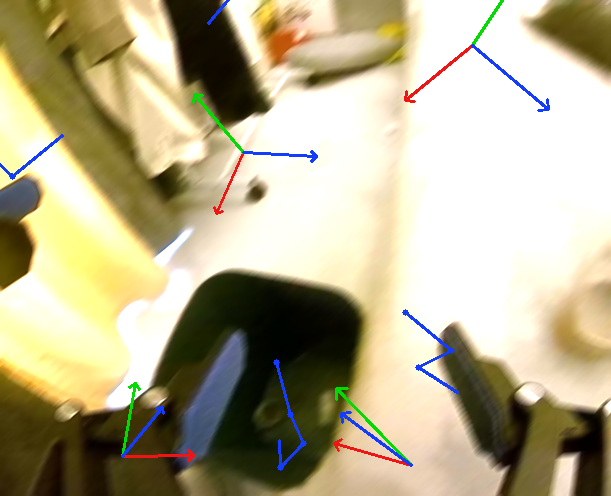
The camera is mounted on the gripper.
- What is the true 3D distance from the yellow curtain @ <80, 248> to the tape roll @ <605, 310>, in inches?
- They're about 28.9 inches apart.
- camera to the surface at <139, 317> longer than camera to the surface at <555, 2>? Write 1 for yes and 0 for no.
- 1
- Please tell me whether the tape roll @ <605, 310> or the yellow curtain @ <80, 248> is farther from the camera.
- The farther one is the yellow curtain.
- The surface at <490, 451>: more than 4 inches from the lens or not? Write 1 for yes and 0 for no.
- 0
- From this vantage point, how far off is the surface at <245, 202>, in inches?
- Roughly 34.9 inches.
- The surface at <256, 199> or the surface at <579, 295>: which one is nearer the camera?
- The surface at <579, 295> is the nearer one.
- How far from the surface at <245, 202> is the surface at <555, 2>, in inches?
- Roughly 33.1 inches in a straight line.
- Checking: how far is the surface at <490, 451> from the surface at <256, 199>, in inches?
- Roughly 33.7 inches in a straight line.
